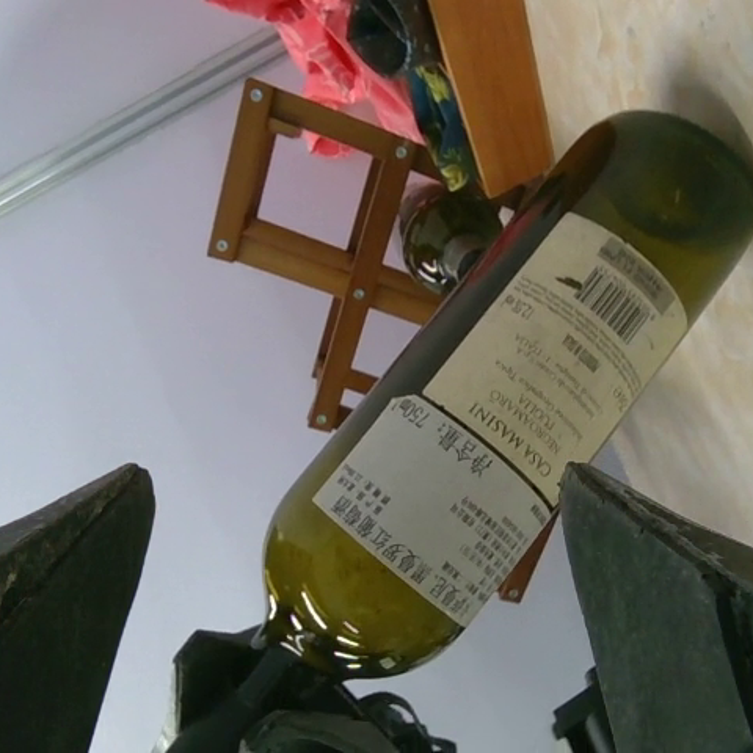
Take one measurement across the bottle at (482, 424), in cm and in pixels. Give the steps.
Physical size ~ 21.3 cm
Edge pixels: (300, 656), (712, 135)
Size in the image = sqrt((712 - 300)**2 + (656 - 135)**2) = 664 px
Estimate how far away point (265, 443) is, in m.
0.829
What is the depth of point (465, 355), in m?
0.210
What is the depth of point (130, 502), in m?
0.132
